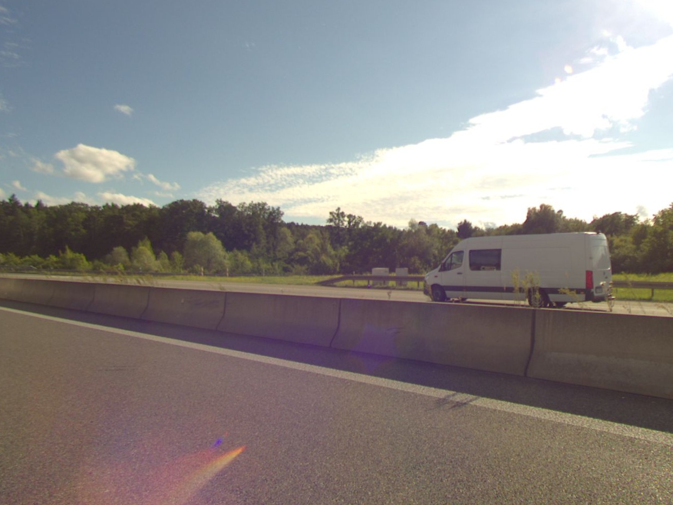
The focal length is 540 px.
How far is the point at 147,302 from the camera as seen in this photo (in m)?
14.1

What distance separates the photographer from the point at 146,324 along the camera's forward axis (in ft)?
42.5

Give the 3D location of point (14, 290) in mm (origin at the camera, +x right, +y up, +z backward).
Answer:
(-12472, -1439, -22517)

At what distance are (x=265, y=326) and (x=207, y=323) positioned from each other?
1896mm

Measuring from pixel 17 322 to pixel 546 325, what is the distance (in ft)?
42.6

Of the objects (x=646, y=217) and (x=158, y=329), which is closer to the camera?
(x=158, y=329)

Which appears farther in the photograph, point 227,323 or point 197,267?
point 197,267

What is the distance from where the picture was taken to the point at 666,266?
15.0 meters

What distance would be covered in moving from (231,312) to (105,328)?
306cm

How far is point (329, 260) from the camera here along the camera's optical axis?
73.6 m

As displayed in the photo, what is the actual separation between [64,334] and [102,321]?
214cm

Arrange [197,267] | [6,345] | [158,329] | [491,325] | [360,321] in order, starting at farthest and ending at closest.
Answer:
[197,267] > [158,329] > [6,345] > [360,321] > [491,325]

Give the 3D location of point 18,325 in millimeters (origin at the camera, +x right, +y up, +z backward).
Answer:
(-7391, -1657, -13541)

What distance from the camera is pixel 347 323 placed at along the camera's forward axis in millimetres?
8807

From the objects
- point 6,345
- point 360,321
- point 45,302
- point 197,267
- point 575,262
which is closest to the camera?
point 360,321

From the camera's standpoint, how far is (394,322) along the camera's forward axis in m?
8.07

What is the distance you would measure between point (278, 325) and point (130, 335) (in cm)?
305

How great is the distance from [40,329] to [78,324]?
86 cm

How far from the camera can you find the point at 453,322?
726 cm

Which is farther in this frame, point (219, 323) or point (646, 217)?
point (646, 217)

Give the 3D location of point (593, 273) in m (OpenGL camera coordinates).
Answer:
(8.23, -0.64, -16.54)

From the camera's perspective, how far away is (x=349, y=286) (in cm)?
3370

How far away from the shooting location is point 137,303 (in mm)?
14457
